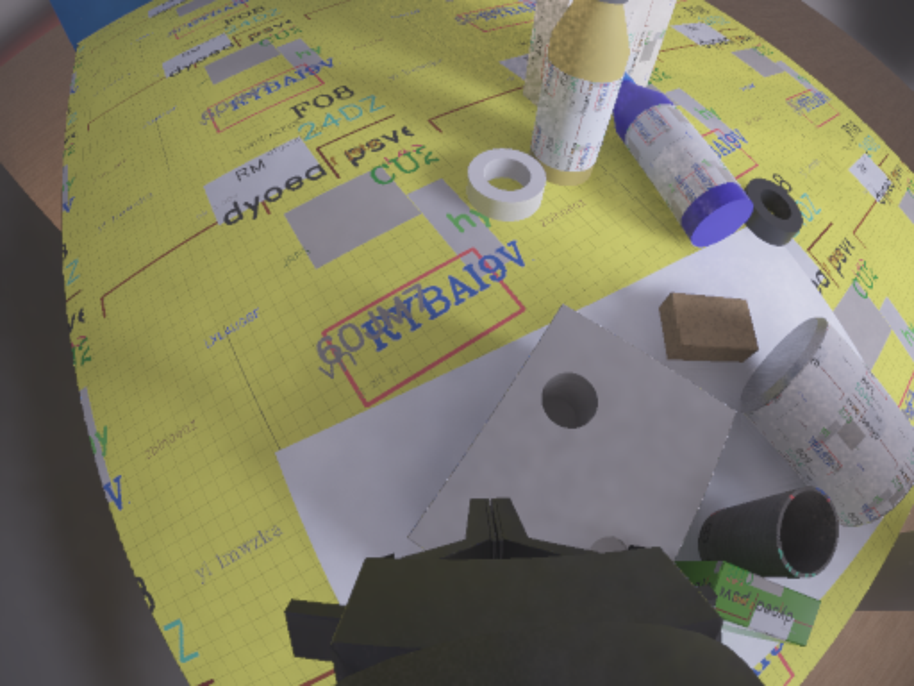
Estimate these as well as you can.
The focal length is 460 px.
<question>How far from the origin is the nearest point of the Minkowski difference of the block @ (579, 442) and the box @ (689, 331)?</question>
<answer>38 millimetres.</answer>
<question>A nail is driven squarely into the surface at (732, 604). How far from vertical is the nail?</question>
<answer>0°.</answer>
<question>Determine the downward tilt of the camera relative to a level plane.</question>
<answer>65°.</answer>
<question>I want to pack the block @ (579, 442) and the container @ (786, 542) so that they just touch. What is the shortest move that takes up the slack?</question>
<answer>31 millimetres.</answer>
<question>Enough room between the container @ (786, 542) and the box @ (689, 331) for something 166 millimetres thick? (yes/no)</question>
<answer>No.</answer>
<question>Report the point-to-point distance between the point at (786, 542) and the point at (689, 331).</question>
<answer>131 millimetres.</answer>
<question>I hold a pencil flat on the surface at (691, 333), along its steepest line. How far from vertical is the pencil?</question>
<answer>90°.</answer>
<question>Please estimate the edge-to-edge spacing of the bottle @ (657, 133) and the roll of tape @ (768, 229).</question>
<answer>27 millimetres.</answer>
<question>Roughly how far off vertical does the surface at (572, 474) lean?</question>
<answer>90°.</answer>
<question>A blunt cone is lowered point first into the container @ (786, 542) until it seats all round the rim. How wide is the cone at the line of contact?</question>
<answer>37 millimetres.</answer>
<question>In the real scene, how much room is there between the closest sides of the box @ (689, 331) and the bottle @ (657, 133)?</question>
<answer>47 millimetres.</answer>
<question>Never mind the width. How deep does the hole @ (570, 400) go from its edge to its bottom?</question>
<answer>34 millimetres.</answer>
